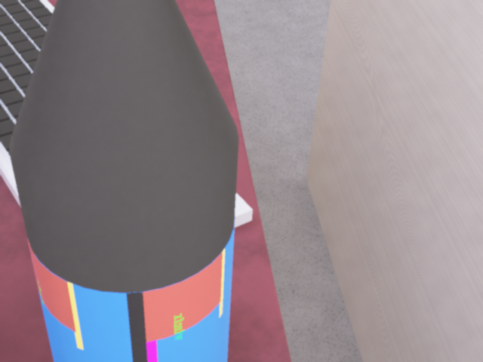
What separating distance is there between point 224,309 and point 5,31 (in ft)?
1.520

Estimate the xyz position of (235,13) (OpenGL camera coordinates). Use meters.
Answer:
(-0.020, 0.577, -2.342)

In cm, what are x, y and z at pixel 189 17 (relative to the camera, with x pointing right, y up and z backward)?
(-5.4, 17.0, -70.7)

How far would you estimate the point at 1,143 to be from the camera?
50.4 centimetres

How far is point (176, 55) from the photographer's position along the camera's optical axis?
0.196m

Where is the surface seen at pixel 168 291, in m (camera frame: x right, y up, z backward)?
(-0.024, -0.037, -0.228)

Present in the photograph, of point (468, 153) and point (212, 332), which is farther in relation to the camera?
point (468, 153)

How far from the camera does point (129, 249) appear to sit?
210 millimetres

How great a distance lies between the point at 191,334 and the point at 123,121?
9.4cm

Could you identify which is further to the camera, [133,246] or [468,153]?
[468,153]

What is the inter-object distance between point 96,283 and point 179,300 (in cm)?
3.0

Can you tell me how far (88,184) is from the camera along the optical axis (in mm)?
198

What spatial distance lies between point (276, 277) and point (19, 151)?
1227 millimetres

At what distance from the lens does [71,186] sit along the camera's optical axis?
7.84 inches

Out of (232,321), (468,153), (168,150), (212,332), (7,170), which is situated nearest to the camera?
(168,150)

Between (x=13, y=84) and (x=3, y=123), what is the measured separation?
0.182ft

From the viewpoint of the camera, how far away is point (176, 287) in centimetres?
22.8

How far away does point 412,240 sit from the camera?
986 millimetres

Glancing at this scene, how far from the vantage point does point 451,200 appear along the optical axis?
0.849 meters

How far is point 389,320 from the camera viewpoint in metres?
1.103

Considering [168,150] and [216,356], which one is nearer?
[168,150]

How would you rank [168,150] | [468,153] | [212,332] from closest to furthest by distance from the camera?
[168,150] < [212,332] < [468,153]

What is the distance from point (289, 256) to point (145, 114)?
128.5 centimetres
